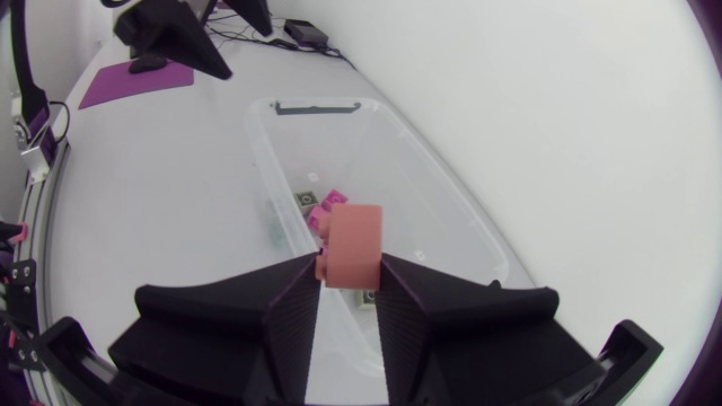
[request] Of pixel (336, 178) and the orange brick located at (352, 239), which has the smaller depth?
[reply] the orange brick located at (352, 239)
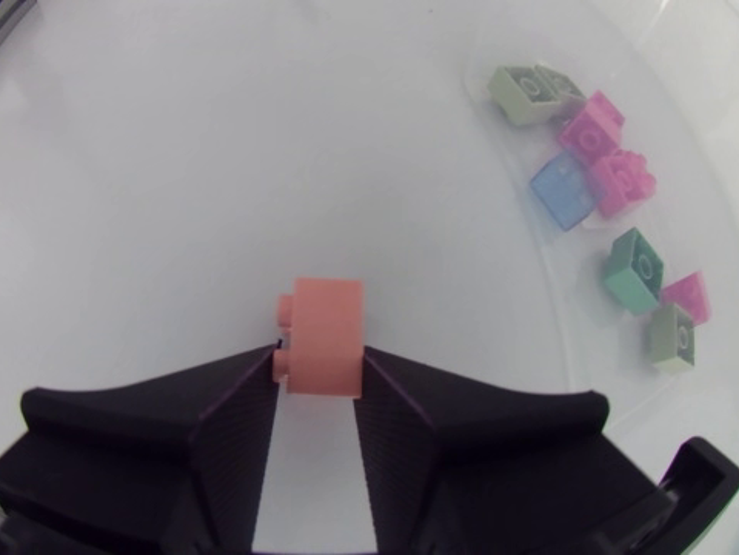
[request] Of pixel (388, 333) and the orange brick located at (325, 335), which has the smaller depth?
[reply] the orange brick located at (325, 335)
